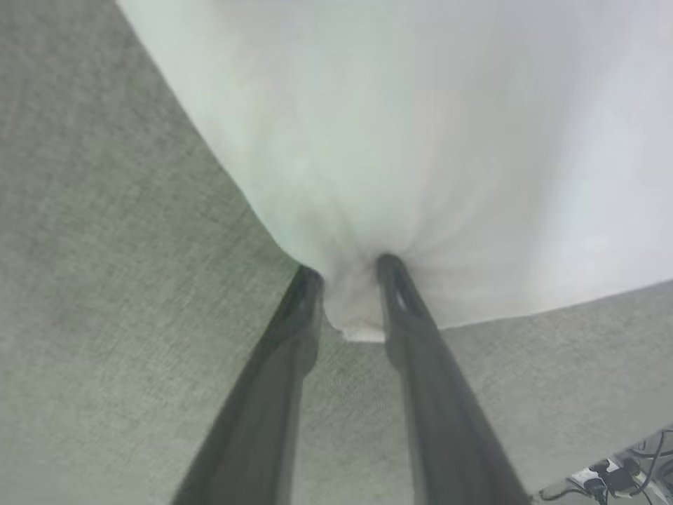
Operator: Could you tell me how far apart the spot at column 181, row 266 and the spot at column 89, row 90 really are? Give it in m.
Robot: 0.043m
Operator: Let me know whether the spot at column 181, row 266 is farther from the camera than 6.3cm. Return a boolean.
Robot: true
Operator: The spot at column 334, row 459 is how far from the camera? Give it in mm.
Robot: 135mm
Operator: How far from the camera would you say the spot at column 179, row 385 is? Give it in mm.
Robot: 119mm
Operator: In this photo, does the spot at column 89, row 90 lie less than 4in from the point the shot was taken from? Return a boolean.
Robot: true
